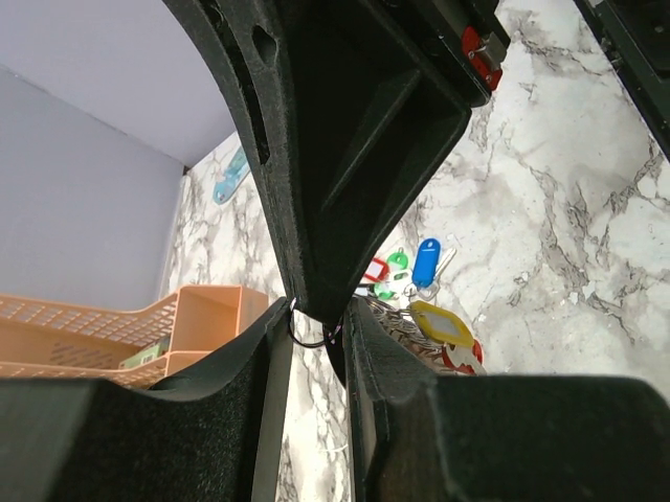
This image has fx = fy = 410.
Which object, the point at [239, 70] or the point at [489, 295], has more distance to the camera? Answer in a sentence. Between the point at [239, 70] and the point at [489, 295], the greater distance from the camera belongs to the point at [489, 295].
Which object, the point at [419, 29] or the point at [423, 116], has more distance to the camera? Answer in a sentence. Between the point at [419, 29] and the point at [423, 116], the greater distance from the camera belongs to the point at [423, 116].
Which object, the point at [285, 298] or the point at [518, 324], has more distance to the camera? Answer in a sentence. Between the point at [285, 298] and the point at [518, 324], the greater distance from the camera belongs to the point at [518, 324].
